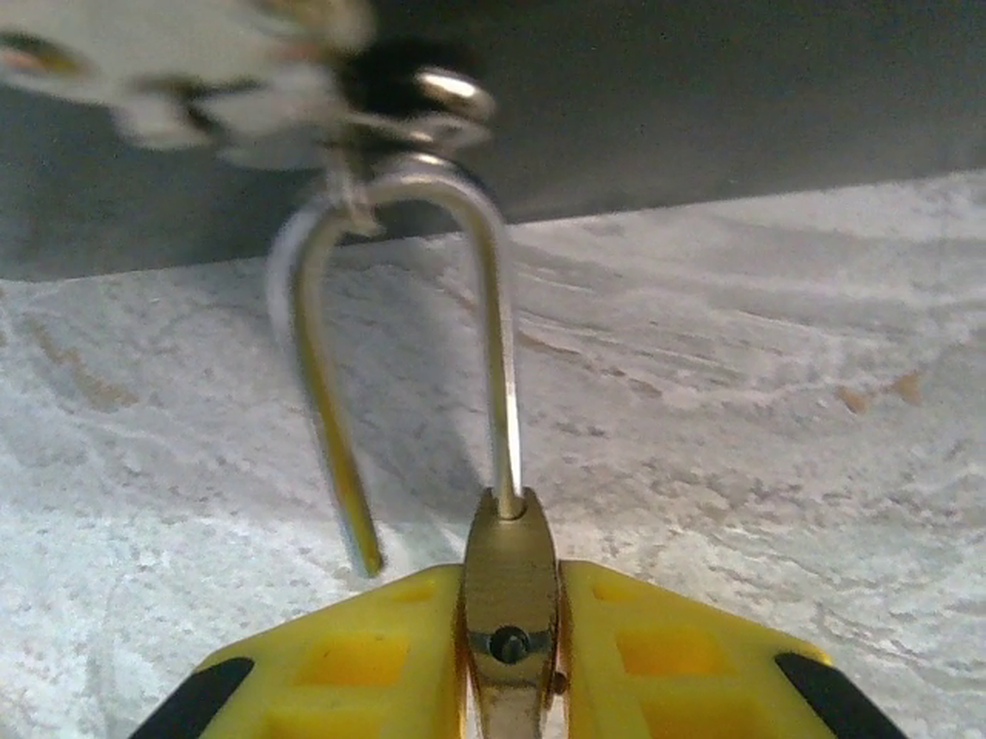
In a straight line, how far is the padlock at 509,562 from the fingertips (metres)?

~0.012 m

